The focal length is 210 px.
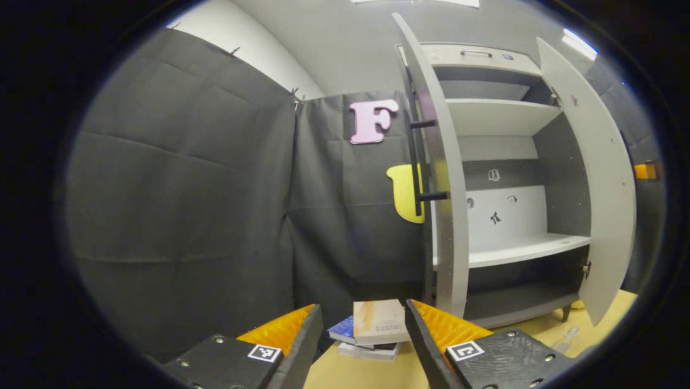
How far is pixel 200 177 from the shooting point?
599 mm

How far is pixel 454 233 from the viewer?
16.2cm

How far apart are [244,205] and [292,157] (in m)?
0.45

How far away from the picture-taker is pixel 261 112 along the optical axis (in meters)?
0.92

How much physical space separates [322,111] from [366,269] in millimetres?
1040

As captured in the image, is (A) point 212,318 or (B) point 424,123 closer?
(B) point 424,123

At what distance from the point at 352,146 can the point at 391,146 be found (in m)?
0.20

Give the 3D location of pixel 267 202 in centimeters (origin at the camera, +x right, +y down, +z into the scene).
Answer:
(-36.0, 3.8, 88.2)

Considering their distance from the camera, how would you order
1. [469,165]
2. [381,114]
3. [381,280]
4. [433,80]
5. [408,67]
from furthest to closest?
[381,114]
[381,280]
[469,165]
[408,67]
[433,80]

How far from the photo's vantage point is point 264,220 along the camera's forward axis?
0.84m

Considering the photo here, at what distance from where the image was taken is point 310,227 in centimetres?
94.5

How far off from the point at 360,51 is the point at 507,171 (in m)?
2.29

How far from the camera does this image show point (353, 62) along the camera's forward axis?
204.0 cm

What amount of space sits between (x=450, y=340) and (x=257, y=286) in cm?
84.2

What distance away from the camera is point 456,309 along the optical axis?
5.74 inches

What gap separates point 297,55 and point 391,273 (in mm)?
2696

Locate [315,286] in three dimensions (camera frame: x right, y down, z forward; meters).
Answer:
(-0.154, 0.512, 0.887)

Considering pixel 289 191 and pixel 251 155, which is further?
pixel 289 191

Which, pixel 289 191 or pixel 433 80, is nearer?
pixel 433 80

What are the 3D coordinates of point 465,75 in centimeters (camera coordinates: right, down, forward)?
(38.9, -46.3, 46.9)

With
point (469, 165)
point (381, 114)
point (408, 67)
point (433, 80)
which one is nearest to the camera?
point (433, 80)

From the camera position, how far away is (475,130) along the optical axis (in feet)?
1.91

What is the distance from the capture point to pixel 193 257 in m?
0.51
